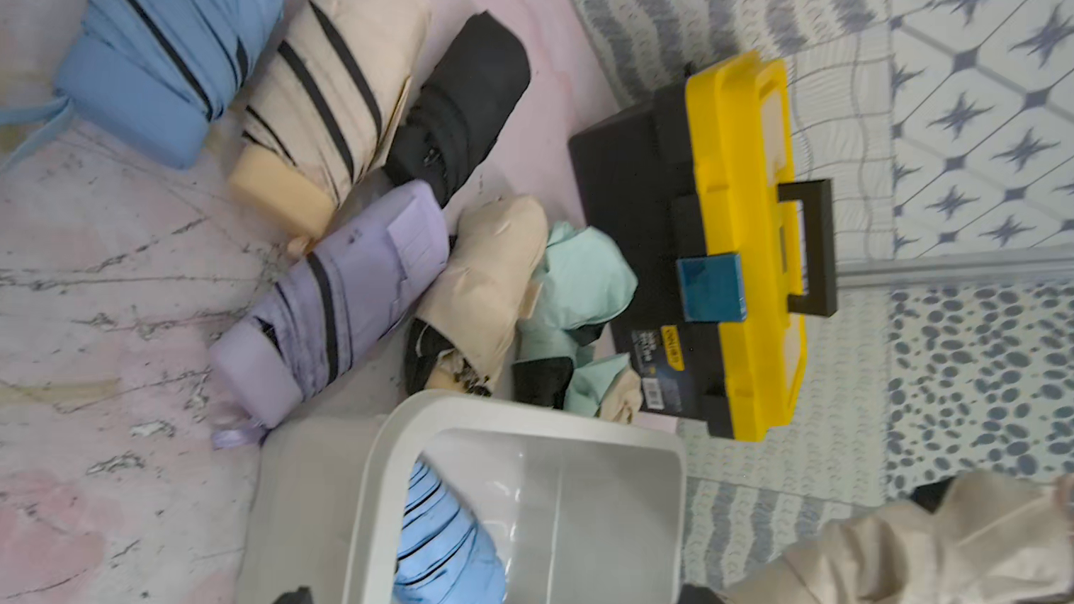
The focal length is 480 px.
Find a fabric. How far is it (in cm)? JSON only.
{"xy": [346, 293], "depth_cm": 26.6}
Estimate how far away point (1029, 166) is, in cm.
54.9
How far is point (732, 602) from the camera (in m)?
0.204
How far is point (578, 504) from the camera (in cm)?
41.1
